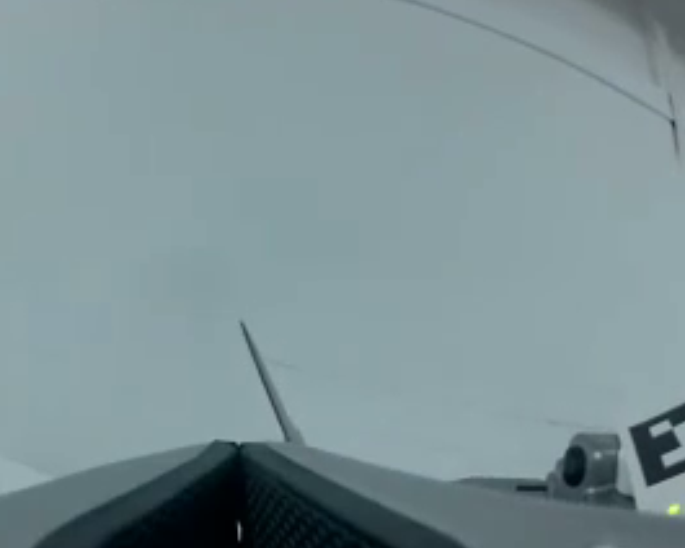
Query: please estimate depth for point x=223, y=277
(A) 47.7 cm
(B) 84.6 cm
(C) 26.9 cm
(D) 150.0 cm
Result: B
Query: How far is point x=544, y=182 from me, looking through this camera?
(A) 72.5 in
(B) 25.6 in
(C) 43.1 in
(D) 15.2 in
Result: C
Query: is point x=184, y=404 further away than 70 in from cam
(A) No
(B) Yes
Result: A
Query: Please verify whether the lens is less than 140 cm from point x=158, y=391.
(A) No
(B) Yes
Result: B
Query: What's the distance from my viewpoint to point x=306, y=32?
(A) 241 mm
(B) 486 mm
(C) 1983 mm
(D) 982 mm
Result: D
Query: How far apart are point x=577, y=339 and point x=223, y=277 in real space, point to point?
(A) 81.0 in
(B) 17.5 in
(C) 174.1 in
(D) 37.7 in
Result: D
